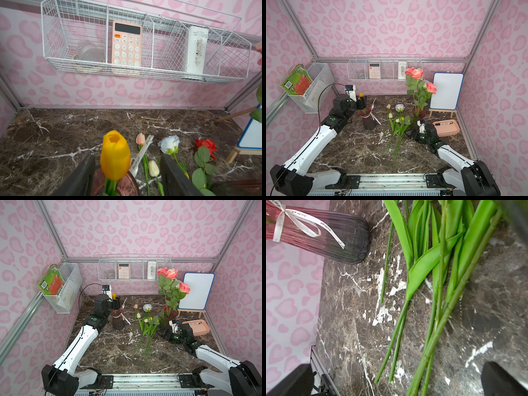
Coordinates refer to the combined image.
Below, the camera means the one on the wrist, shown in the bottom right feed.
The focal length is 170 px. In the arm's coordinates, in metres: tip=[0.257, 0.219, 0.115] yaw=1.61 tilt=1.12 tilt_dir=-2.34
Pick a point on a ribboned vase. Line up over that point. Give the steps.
Ribboned vase: pixel (297, 231)
Going straight down, the gripper lands at: (494, 355)
Error right in the picture ≈ -0.245 m
Error up in the picture ≈ 0.170 m
Picture right, in the arm's axes = (cos(yaw), sin(yaw)) = (cos(1.61), sin(1.61)) = (-0.039, 0.999)
Picture up, in the arm's axes = (-sin(yaw), cos(yaw)) = (-0.999, -0.039)
Move = error right × picture right + error up × picture up = -0.245 × (-0.039, 0.999) + 0.170 × (-0.999, -0.039) = (-0.160, -0.251) m
New position = tip + move = (0.257, 0.219) + (-0.160, -0.251) = (0.097, -0.032) m
Distance to move = √((-0.160)² + (-0.251)²) = 0.298 m
Lined up already (within 0.02 m)? 0.298 ≥ 0.02, so no
